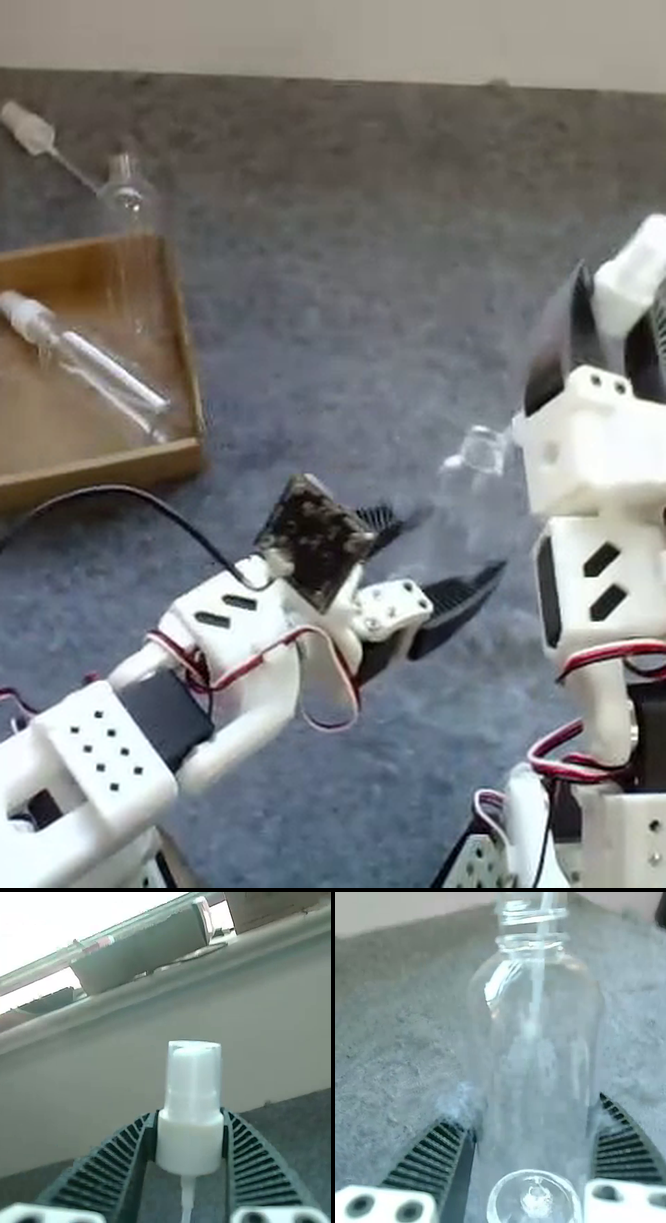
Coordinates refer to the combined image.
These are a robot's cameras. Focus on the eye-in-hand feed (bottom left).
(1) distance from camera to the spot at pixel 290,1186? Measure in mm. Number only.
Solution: 84
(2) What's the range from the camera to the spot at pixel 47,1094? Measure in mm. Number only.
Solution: 536
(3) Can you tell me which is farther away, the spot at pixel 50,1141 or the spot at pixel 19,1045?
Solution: spot at pixel 50,1141
